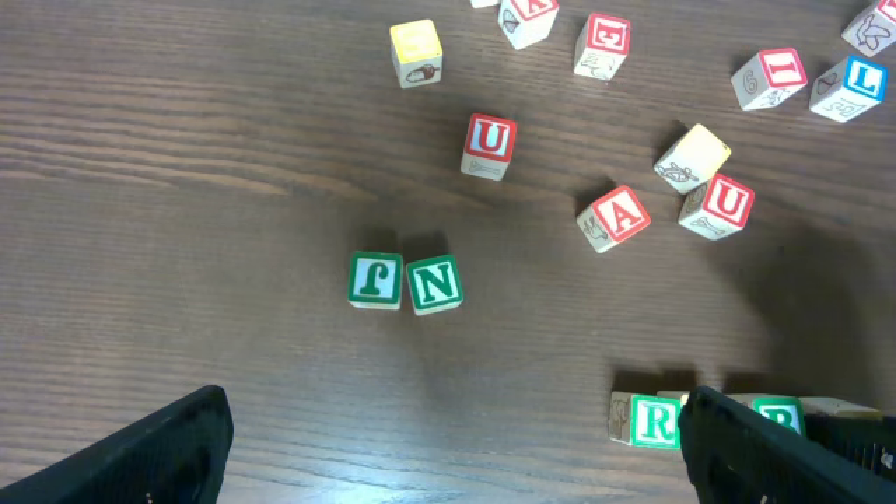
Question: Suppose the frame gets spun around a half turn. Would the red-lettered cube located at x=613, y=217 then be to the right or left of the yellow block located at x=415, y=37?
Answer: left

Question: In the camera image, the red-lettered cube located at x=613, y=217 is absent from which side of the yellow block located at x=415, y=37: right or left?
Answer: left

Question: Suppose the green-lettered cube located at x=374, y=277 was the goal and the gripper had been traveling to the right as the camera sees it. Has it overshot or stopped short?
Answer: overshot

Question: Fill the blank with right or left so the sentence is correct for the camera view: 'The gripper is not to the ___ of the green-lettered cube located at x=374, y=277.'
Answer: left

Question: If a gradient fades the image to black at its top edge, which of the yellow block located at x=415, y=37 or the red-lettered cube located at x=613, y=217 would be dimmed more?
Answer: the yellow block

